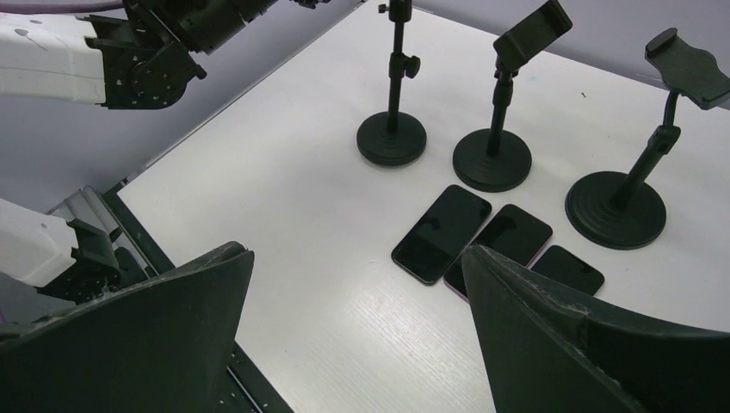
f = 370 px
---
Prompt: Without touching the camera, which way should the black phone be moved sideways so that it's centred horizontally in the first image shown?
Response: left

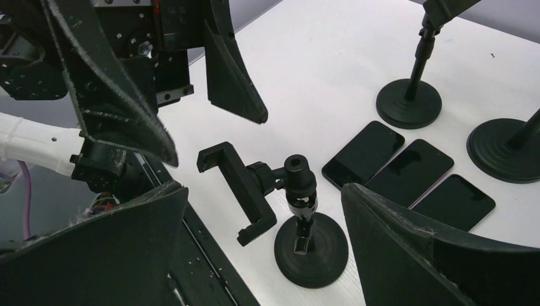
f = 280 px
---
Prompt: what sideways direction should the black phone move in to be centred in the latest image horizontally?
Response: left

